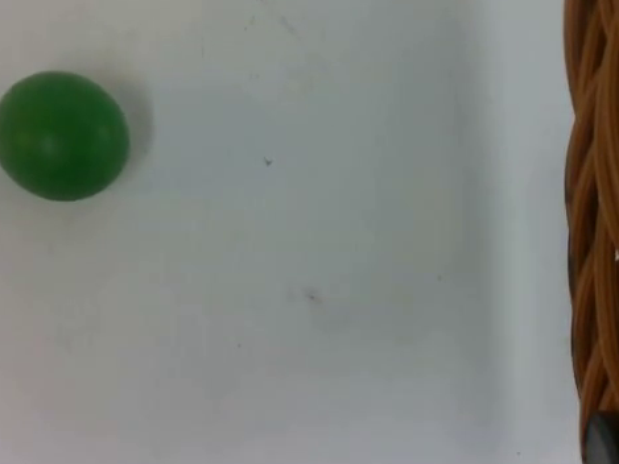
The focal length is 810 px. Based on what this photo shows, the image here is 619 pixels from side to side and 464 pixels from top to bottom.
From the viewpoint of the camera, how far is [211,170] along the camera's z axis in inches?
12.86

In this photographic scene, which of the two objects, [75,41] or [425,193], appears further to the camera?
[425,193]

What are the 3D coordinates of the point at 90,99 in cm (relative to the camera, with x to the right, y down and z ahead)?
(-7.3, -4.4, 27.8)

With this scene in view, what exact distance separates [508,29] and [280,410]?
8.26 inches

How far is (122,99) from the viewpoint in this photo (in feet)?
1.039

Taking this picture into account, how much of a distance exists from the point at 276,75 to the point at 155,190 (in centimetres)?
7.1

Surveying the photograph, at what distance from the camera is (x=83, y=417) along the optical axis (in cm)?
29.9

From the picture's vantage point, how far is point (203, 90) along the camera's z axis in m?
0.329

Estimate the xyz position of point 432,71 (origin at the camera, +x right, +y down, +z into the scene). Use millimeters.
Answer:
(56, -73, 369)

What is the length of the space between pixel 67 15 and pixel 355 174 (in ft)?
0.424

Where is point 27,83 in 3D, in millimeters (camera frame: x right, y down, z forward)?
(-92, -49, 274)

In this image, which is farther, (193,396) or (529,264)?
(529,264)

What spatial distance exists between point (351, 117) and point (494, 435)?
157 mm

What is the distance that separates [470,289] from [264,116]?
121 millimetres

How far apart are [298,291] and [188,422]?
68 millimetres

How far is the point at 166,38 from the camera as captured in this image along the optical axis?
32.6 cm

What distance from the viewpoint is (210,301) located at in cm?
32.1

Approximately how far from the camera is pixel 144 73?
32.1 cm

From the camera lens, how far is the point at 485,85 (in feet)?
1.245

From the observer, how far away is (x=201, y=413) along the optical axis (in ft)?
1.033
